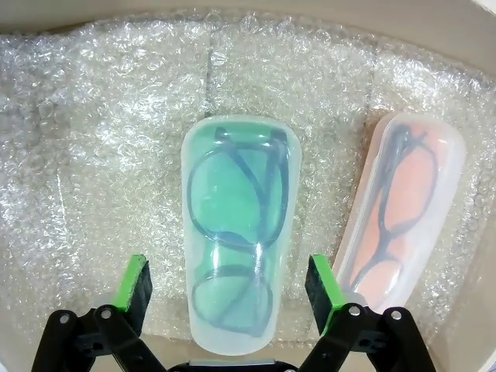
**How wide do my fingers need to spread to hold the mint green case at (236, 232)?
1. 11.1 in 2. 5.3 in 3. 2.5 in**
3

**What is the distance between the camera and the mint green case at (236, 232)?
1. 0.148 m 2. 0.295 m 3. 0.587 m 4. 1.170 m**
1

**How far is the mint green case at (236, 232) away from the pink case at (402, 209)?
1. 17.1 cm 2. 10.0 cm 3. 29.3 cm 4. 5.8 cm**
2

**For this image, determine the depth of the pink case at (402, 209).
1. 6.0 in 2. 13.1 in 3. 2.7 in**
1

